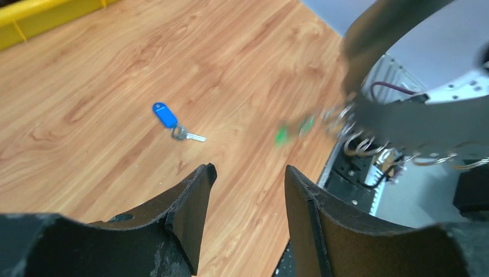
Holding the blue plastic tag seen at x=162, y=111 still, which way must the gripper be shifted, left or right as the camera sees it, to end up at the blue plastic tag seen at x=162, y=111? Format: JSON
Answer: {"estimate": "left"}
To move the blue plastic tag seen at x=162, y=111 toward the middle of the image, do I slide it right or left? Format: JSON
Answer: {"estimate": "right"}
